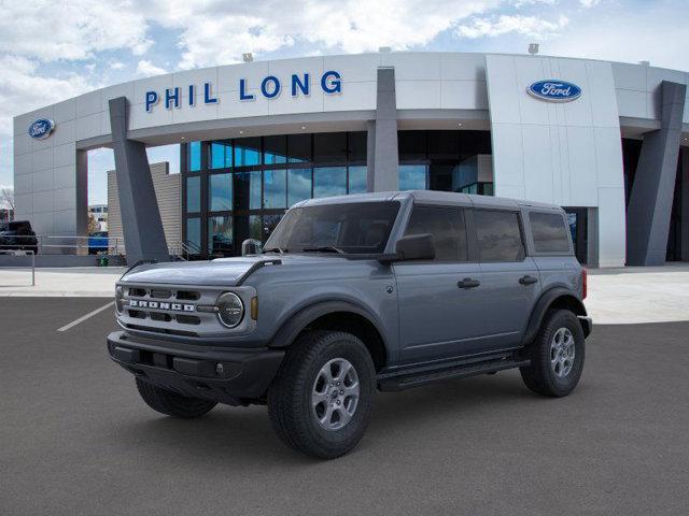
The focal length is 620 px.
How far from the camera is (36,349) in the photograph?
8.66m

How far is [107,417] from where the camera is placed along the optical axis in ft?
17.5

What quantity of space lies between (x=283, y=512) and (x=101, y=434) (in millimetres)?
2122

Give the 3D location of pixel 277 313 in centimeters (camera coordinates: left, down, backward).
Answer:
(44, 36, -405)

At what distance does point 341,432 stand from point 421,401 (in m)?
1.85

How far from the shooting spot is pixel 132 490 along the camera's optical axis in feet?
12.2

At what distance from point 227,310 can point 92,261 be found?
106 feet

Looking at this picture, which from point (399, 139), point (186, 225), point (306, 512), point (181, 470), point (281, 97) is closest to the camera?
point (306, 512)

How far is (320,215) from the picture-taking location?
5.61 metres

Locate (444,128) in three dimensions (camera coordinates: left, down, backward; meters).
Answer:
(-4.57, -5.96, -28.36)

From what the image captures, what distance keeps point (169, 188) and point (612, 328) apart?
32505 mm

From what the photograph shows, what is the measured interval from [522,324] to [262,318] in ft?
9.42

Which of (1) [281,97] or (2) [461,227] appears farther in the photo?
(1) [281,97]

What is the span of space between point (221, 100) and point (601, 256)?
1806cm

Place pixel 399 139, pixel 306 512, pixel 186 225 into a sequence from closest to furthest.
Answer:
pixel 306 512
pixel 399 139
pixel 186 225

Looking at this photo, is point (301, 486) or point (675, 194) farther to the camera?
point (675, 194)

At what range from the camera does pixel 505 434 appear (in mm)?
4836

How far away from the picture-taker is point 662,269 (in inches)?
1064

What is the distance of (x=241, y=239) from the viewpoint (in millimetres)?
34375

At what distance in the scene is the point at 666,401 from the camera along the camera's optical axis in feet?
19.2

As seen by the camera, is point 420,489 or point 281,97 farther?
point 281,97

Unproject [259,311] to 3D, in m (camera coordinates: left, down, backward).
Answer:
(0.55, 0.34, -3.98)

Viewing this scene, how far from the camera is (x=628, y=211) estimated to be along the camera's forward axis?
30.5 metres
